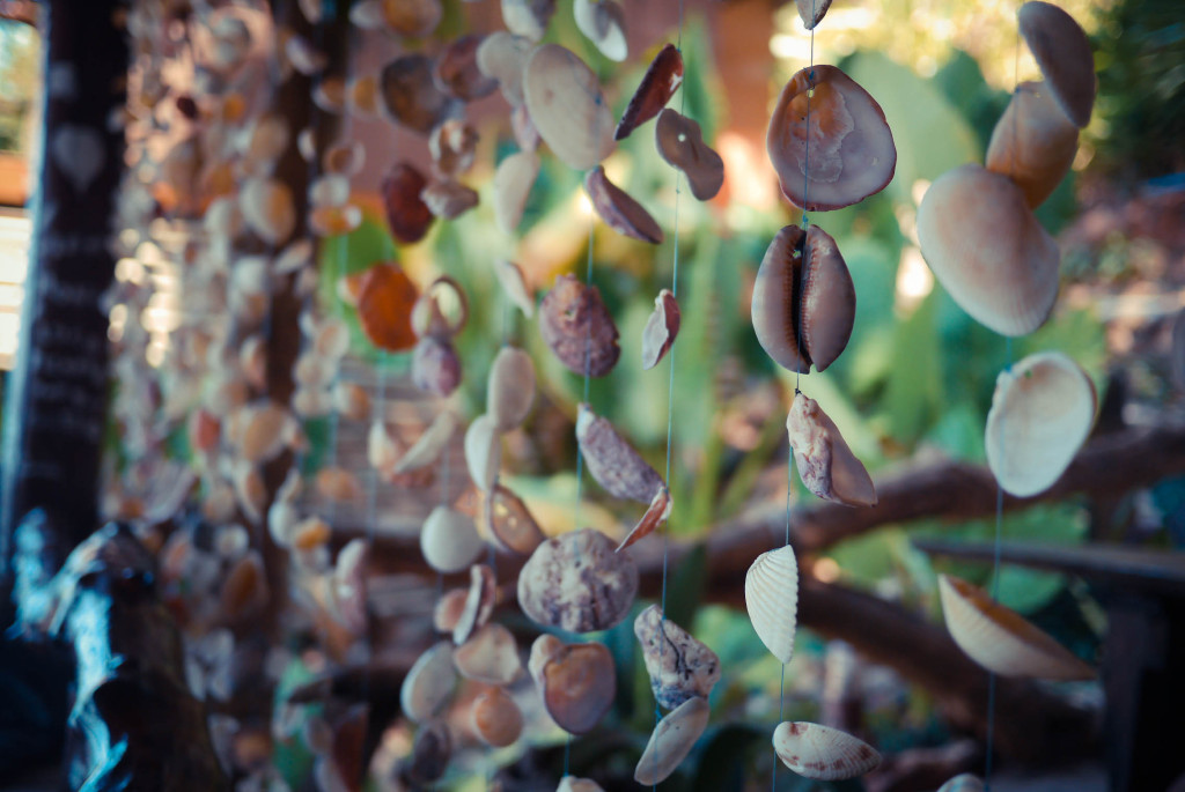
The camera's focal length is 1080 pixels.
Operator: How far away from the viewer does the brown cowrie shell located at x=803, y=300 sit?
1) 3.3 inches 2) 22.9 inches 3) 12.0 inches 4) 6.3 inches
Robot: 3)
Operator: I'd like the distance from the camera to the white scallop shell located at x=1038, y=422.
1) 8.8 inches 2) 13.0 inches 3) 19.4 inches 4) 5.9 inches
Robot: 2)
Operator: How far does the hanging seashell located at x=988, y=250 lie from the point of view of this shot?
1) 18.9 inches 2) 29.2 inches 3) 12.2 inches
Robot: 3)
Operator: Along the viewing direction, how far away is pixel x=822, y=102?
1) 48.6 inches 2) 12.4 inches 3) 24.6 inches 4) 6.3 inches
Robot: 2)
